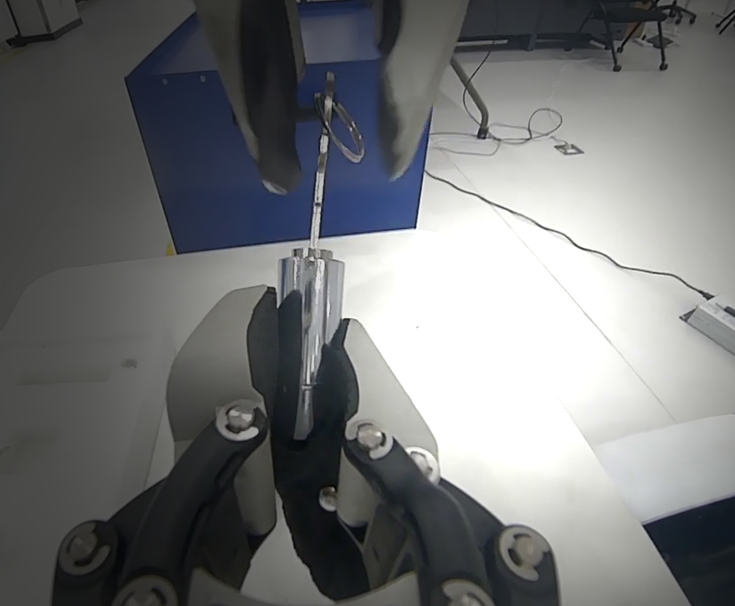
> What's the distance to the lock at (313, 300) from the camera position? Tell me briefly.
0.11 m or so.
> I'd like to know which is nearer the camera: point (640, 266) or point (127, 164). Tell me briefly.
Point (640, 266) is the nearer one.
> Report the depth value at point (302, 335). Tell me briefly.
Roughly 0.11 m from the viewpoint.
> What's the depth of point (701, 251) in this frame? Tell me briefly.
Depth: 1.80 m.
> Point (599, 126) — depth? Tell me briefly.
Roughly 2.79 m.
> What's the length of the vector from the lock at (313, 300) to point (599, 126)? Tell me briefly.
About 3.21 m apart.
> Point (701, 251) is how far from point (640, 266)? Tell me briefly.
Roughly 0.31 m.
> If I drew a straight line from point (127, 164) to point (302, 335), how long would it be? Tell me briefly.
They're about 2.56 m apart.
